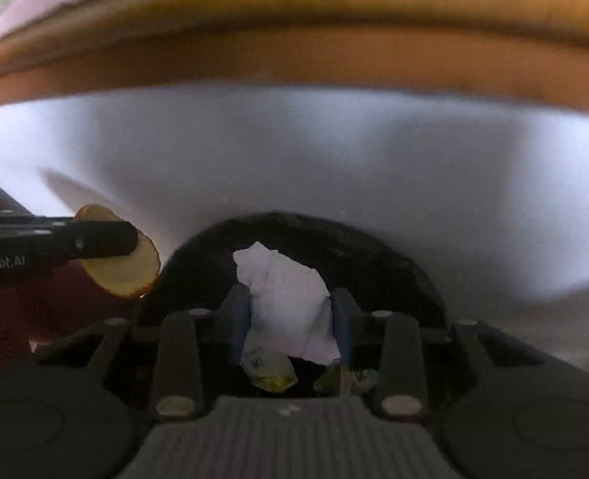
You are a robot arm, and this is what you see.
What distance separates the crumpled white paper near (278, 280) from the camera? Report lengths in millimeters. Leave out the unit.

137

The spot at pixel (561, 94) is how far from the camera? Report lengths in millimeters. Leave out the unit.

122

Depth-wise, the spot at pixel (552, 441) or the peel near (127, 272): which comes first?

spot at pixel (552, 441)

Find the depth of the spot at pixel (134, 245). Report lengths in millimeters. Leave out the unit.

198

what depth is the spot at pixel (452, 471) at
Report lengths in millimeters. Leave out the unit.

43

